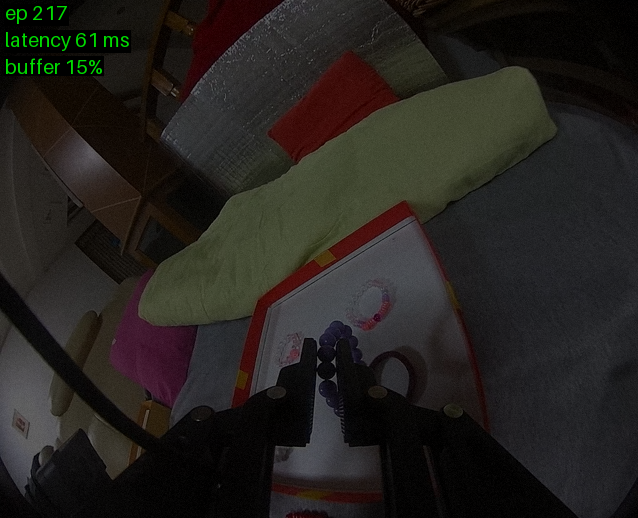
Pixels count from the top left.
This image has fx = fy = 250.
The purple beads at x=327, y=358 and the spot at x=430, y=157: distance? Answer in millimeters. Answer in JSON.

{"value_mm": 242}

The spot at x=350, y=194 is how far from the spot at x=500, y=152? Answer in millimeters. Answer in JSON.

{"value_mm": 201}

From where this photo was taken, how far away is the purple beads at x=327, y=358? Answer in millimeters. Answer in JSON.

{"value_mm": 118}

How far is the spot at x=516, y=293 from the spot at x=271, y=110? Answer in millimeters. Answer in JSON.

{"value_mm": 864}

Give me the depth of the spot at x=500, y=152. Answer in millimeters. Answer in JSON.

{"value_mm": 188}

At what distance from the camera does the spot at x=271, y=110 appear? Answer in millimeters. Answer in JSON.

{"value_mm": 680}

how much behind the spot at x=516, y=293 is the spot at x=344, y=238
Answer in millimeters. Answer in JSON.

{"value_mm": 148}

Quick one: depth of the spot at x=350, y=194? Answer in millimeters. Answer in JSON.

{"value_mm": 309}

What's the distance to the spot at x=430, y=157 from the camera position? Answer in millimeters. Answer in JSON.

{"value_mm": 232}

